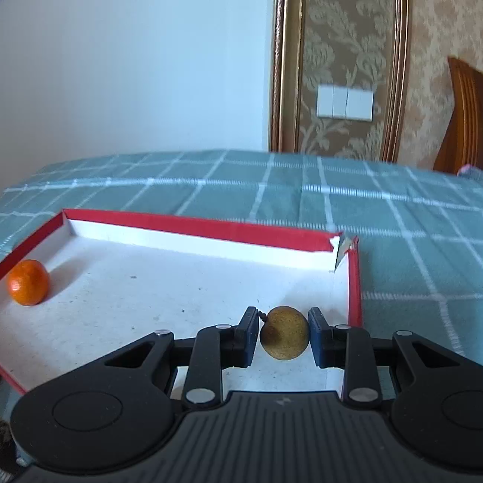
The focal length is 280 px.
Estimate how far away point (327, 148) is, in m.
0.761
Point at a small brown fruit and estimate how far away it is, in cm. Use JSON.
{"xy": [284, 333], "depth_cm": 12.5}
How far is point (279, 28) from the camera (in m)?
0.535
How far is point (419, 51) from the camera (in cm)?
66.5
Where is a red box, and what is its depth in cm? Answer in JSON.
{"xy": [196, 225], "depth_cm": 23.4}
